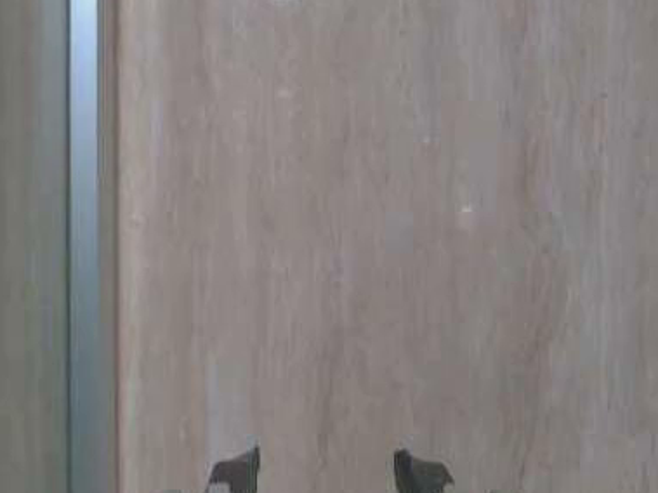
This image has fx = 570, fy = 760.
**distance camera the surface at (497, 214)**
47.8 centimeters

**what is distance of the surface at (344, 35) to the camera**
48.1 centimeters

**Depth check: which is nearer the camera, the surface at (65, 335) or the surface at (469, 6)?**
the surface at (65, 335)

